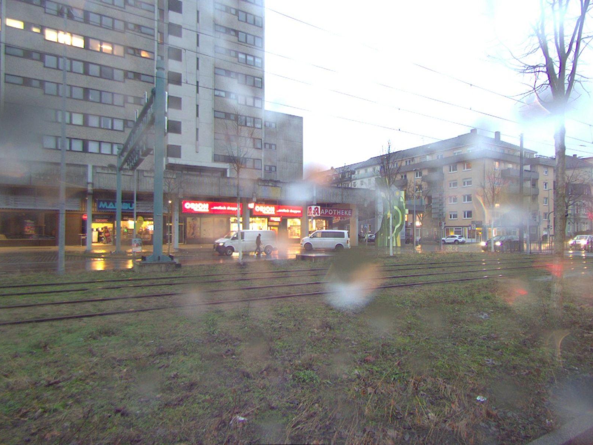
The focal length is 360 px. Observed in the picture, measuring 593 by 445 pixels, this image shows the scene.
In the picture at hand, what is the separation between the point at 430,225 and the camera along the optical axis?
239 feet

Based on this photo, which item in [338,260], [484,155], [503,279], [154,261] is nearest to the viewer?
[503,279]

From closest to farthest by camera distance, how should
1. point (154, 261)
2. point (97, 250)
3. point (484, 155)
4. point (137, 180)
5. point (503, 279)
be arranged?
point (503, 279) < point (154, 261) < point (97, 250) < point (137, 180) < point (484, 155)

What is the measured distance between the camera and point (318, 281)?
9.83 metres

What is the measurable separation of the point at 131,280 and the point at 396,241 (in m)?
41.2

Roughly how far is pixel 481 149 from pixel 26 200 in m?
63.4

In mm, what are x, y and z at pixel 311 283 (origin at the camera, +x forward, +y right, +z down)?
(9261, 365, 1502)

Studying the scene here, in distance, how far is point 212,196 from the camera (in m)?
41.4

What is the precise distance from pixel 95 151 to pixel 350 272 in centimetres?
3853

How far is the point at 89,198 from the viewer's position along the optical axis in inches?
1186

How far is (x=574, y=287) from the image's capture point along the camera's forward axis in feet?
30.0

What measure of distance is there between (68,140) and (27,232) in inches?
414

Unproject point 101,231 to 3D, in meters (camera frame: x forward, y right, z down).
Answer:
(36.04, -19.38, 0.92)

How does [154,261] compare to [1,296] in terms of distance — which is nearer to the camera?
[1,296]

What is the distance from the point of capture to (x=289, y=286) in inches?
347

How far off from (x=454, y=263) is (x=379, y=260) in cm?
315

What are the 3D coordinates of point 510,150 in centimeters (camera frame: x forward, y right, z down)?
(6925, 4026, -1302)

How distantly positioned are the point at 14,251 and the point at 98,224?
19.3 meters

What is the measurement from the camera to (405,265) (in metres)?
14.5

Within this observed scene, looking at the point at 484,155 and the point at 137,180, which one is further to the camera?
the point at 484,155

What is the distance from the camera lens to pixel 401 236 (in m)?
47.5

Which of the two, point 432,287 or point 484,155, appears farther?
point 484,155

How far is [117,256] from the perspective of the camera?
24.0 metres
